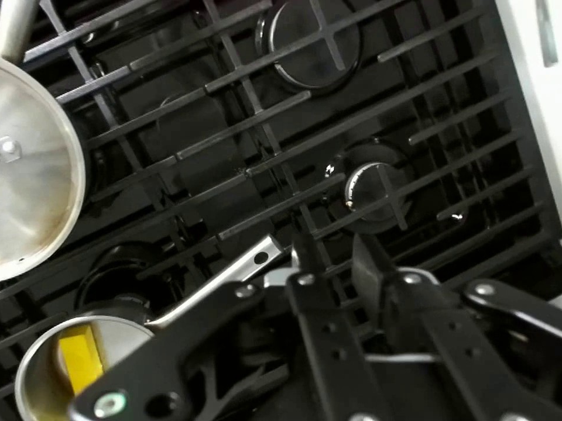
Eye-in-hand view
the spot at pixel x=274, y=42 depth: 18.9 in.
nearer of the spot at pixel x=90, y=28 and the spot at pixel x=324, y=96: The spot at pixel x=90, y=28.
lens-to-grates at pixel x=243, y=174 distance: 18.9 in.
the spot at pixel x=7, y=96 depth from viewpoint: 12.7 in.
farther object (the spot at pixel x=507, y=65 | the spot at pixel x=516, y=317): The spot at pixel x=507, y=65.
